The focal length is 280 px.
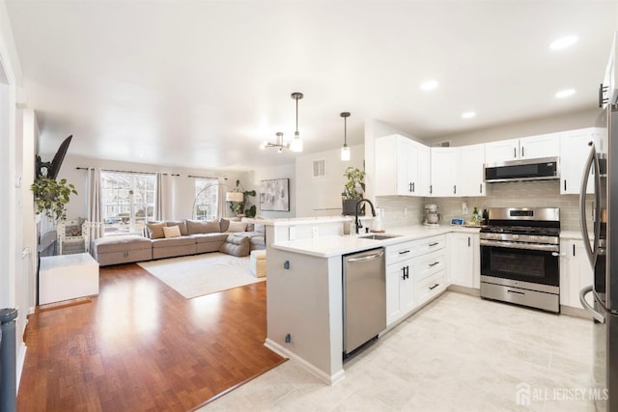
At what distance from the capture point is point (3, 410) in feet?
3.08

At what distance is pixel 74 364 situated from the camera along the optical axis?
7.34ft

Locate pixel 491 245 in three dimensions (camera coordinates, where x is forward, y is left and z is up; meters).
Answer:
(3.50, -2.31, -0.50)

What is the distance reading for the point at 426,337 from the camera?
8.58 ft

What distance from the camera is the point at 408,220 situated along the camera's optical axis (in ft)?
14.8

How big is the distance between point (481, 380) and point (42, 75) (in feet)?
14.7

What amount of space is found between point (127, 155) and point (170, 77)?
16.2 feet

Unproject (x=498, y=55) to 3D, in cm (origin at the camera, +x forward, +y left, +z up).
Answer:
(221, -152, 121)

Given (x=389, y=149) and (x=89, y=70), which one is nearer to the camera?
(x=89, y=70)

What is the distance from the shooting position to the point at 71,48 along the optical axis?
2104 mm

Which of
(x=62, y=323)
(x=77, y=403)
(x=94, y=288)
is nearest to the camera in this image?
(x=77, y=403)

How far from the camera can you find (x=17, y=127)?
6.92 ft

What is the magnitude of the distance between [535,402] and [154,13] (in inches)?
137

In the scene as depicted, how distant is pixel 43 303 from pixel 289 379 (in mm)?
3599

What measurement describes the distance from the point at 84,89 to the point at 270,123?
2.12 m

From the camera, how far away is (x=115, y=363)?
2.25m

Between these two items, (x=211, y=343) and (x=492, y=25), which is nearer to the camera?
(x=492, y=25)

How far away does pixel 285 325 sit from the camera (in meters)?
2.33

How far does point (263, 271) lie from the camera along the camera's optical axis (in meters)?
4.80

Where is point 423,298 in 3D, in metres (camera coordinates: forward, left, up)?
(3.17, -1.32, -1.07)

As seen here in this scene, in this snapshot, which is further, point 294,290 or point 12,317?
point 294,290

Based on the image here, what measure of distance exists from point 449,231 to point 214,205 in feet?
24.6

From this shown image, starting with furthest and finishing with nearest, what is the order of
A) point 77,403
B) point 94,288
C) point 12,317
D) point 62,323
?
point 94,288, point 62,323, point 77,403, point 12,317
